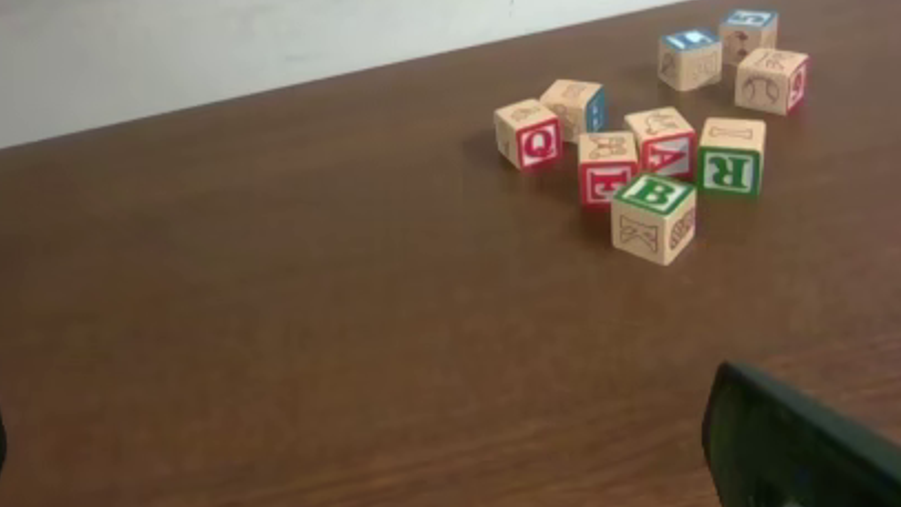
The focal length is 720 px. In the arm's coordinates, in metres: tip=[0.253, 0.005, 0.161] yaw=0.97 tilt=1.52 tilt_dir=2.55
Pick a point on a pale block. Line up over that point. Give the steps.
Pale block: pixel (654, 204)
Spot straight below the gripper: below the picture
Error right in the picture ≈ 0.118 m
Error up in the picture ≈ 0.223 m
Picture right, in the arm's axes = (cos(yaw), sin(yaw)) = (cos(0.97), sin(0.97)) = (0.565, 0.825)
Picture up, in the arm's axes = (-sin(yaw), cos(yaw)) = (-0.825, 0.565)
Move = error right × picture right + error up × picture up = 0.118 × (0.565, 0.825) + 0.223 × (-0.825, 0.565) = (-0.117, 0.223) m
Goal = tip + move = (0.253, 0.005) + (-0.117, 0.223) = (0.136, 0.228) m
Length of the move = √((-0.117)² + 0.223²) = 0.252 m
Already lined up (within 0.02 m)? 0.252 ≥ 0.02, so no
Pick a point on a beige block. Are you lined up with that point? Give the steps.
Beige block: pixel (771, 74)
Spot straight below the gripper: below the picture
Error right in the picture ≈ 0.228 m
Error up in the picture ≈ 0.334 m
Picture right, in the arm's axes = (cos(yaw), sin(yaw)) = (cos(0.97), sin(0.97)) = (0.565, 0.825)
Picture up, in the arm's axes = (-sin(yaw), cos(yaw)) = (-0.825, 0.565)
Move = error right × picture right + error up × picture up = 0.228 × (0.565, 0.825) + 0.334 × (-0.825, 0.565) = (-0.147, 0.377) m
Goal = tip + move = (0.253, 0.005) + (-0.147, 0.377) = (0.106, 0.382) m
Length of the move = √((-0.147)² + 0.377²) = 0.405 m
Lined up (within 0.02 m)? 0.405 ≥ 0.02, so no
